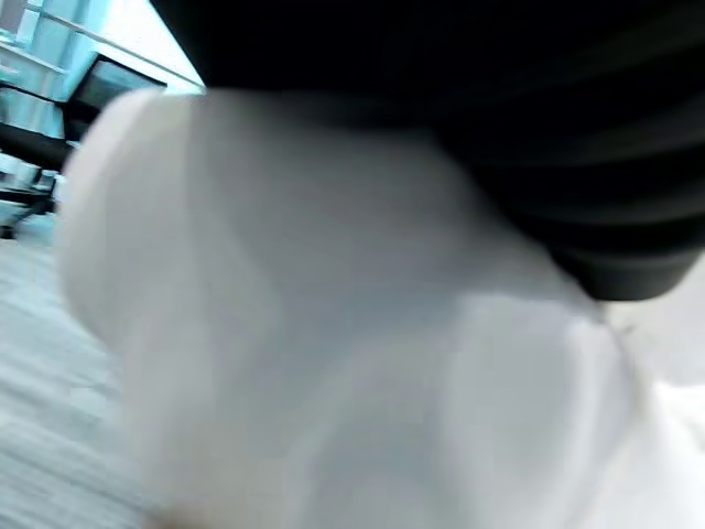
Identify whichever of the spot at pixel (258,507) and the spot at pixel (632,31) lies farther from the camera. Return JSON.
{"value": "spot at pixel (258,507)"}
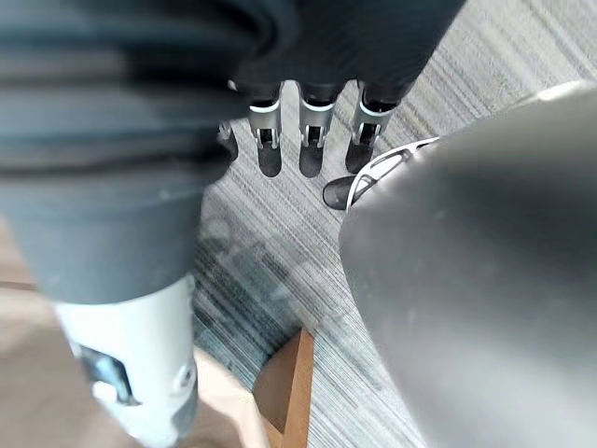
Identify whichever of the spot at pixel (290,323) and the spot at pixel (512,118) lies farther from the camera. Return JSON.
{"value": "spot at pixel (290,323)"}
